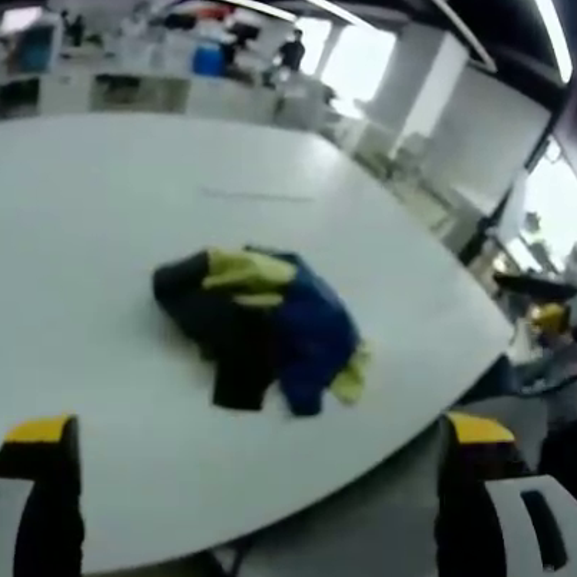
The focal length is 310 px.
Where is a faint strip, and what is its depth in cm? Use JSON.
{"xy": [259, 194], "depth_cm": 68.9}
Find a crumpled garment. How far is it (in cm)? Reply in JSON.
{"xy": [259, 327], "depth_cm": 35.6}
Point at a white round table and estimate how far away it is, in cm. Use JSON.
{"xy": [2, 244], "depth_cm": 35.7}
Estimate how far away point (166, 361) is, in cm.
33.5
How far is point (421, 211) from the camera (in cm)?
317.4
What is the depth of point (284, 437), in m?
0.313
